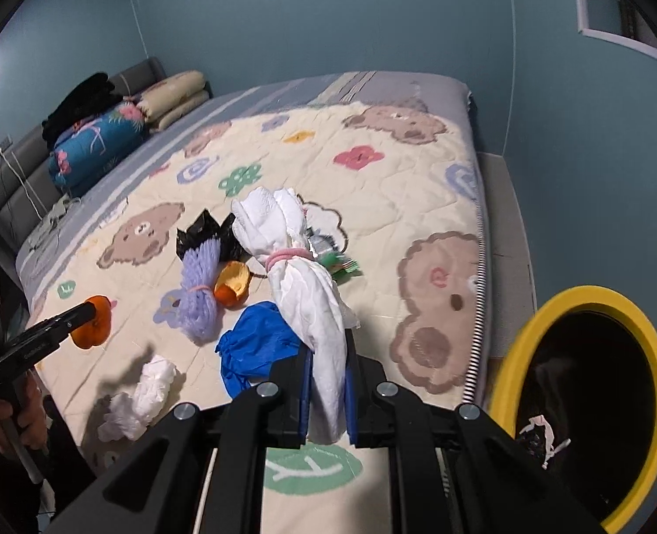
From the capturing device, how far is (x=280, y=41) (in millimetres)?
1240

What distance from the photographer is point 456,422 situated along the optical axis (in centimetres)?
6.3

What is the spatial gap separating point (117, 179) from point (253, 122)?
2.606 ft

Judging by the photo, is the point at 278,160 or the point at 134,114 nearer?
the point at 278,160

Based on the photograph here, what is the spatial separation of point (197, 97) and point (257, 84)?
1.567 feet

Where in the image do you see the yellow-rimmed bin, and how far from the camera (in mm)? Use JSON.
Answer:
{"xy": [522, 335], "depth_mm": 177}

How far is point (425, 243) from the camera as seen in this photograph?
292 mm

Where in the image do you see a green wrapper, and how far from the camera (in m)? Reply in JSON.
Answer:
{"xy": [340, 262], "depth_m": 0.290}

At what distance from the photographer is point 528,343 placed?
17.0 cm

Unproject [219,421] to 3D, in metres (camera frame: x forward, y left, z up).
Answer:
(0.068, 0.033, -0.047)

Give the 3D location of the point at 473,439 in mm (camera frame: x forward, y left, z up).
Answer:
(53, -38, -46)

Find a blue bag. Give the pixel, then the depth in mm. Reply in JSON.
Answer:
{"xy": [255, 344], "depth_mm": 225}

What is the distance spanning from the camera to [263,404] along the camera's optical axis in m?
0.071

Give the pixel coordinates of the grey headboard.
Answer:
[14, 190]

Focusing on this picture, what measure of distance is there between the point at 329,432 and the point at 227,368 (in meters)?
0.161

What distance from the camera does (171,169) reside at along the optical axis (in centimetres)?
62.7

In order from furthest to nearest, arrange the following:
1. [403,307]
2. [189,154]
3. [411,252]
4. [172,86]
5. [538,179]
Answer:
[172,86]
[538,179]
[189,154]
[411,252]
[403,307]

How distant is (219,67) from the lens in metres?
1.470

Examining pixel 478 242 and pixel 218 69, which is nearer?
pixel 478 242

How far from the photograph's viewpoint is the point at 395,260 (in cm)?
28.4

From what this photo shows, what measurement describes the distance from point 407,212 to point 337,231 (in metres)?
0.094
